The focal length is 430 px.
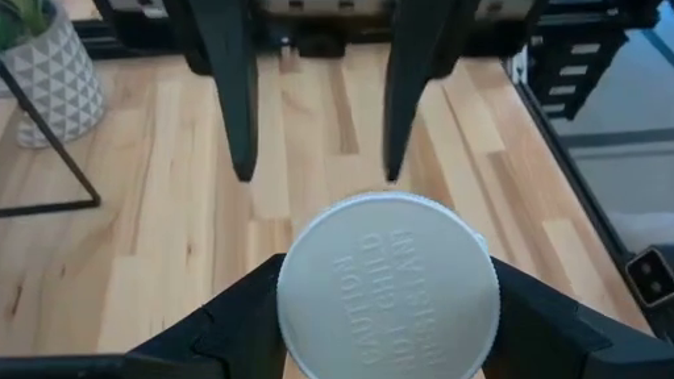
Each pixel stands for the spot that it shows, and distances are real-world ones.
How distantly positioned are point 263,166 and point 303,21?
0.313 m

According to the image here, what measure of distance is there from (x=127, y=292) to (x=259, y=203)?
15.4cm

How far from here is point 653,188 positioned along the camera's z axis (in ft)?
5.190

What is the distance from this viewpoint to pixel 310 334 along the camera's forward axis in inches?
3.38

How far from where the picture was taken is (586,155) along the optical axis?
1.681 meters

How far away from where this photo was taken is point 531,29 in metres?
0.190

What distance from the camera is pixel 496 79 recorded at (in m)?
0.602

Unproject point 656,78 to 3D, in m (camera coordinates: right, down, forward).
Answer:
(1.483, -0.517, 1.981)

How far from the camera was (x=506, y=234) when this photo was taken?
0.445 metres

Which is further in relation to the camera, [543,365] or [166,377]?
[543,365]

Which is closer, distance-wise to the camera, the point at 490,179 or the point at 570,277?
the point at 570,277

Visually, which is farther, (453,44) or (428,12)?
(453,44)

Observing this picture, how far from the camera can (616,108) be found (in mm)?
1850

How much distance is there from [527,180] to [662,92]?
6.396 ft

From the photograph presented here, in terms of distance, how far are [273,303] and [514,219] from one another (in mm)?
423

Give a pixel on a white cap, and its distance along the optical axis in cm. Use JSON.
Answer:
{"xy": [388, 303], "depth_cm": 8.4}

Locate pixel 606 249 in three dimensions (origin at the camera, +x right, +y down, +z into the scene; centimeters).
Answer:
(27.8, 6.2, 43.7)

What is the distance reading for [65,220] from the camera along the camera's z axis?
1.430ft
